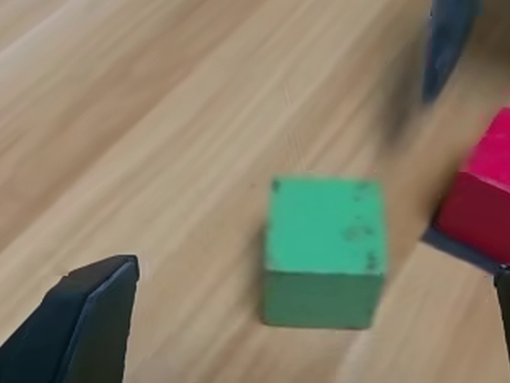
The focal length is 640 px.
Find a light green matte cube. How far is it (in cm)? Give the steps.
Position in the image: (325, 232)
Opposite edges: (323, 326), (329, 178)
Apparent size = √((329 − 323)² + (326 − 178)²) = 148 px
Real size ≈ 5.2 cm
Depth = focal length × real size ÷ apparent size = 640 × 5.2 ÷ 148 = 22.5 cm
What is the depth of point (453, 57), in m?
0.25
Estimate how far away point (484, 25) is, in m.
0.33
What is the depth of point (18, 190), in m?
0.27
